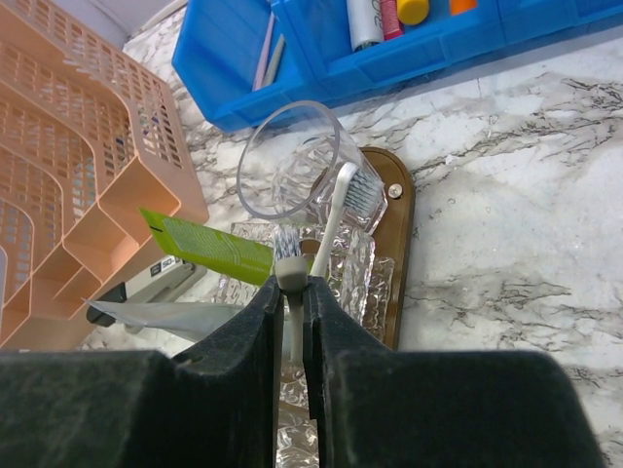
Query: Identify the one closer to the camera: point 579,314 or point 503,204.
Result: point 579,314
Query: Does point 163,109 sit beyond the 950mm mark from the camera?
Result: no
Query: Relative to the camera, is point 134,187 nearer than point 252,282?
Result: no
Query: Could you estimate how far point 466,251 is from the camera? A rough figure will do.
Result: 278mm
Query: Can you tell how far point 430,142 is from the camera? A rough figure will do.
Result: 322mm
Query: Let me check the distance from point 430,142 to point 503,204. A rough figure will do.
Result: 83mm
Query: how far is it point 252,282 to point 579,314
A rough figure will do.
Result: 198mm
